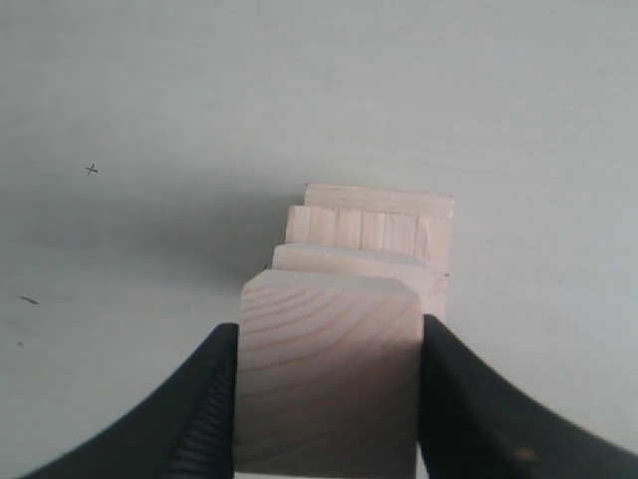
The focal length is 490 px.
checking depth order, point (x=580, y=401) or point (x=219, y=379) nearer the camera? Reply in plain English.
Comparing how far point (x=580, y=401) and point (x=219, y=379) are from the camera, the nearer is point (x=219, y=379).
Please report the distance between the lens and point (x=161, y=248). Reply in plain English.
Point (x=161, y=248) is at a depth of 353 mm.
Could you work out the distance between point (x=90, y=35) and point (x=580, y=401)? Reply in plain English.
The segment joining point (x=90, y=35) and point (x=580, y=401) has a length of 425 mm.
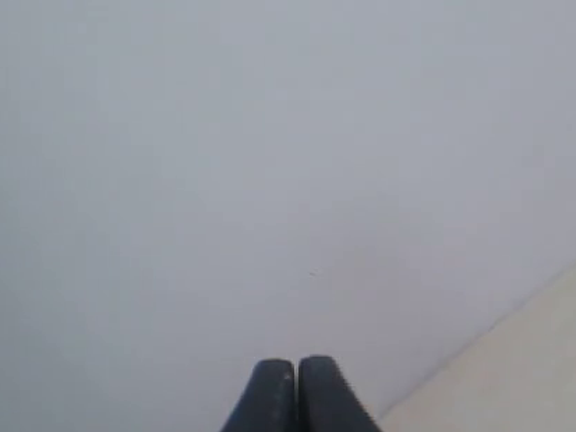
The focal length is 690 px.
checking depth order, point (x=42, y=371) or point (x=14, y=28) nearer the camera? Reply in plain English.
Comparing how far point (x=42, y=371) and point (x=14, y=28) are from the camera, the nearer is point (x=14, y=28).
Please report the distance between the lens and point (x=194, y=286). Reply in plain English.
Point (x=194, y=286) is at a depth of 703 mm.
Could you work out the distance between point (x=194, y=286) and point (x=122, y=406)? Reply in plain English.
The segment joining point (x=194, y=286) and point (x=122, y=406) has a length of 178 mm.
